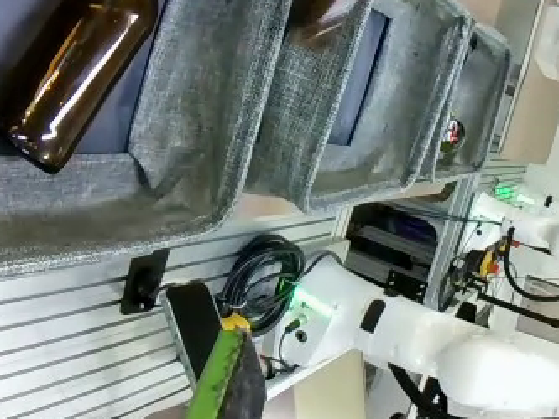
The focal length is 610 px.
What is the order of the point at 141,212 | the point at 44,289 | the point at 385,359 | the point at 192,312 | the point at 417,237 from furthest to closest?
the point at 417,237 → the point at 385,359 → the point at 192,312 → the point at 44,289 → the point at 141,212

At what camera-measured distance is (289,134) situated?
0.466 metres

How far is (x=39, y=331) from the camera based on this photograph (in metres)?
0.607

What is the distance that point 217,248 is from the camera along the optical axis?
83.1 centimetres

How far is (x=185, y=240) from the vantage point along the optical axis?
15.55 inches

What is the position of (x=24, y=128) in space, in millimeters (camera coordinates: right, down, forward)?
(-140, -43, 311)

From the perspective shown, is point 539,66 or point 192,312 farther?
point 539,66

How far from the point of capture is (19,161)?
0.354m

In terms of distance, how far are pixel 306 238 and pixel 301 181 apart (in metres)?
0.562

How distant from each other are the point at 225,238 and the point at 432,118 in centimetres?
32.4

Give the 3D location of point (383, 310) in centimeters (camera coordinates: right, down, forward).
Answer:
(16.6, 16.5, 96.4)

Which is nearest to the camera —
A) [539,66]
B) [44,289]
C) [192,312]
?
[44,289]

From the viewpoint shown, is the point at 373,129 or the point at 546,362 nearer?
the point at 373,129

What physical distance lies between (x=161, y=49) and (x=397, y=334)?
0.668 m

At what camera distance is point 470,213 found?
6.640ft

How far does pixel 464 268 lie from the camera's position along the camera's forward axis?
7.015 feet

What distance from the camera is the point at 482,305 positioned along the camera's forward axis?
239.0cm

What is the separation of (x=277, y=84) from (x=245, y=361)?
0.356 m

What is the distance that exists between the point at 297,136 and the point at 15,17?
229 mm

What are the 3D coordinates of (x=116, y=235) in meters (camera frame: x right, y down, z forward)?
(-0.100, 0.017, 0.365)

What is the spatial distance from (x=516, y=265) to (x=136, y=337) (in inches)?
88.43

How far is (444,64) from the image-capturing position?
26.80 inches

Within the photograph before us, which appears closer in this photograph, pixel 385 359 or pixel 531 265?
pixel 385 359
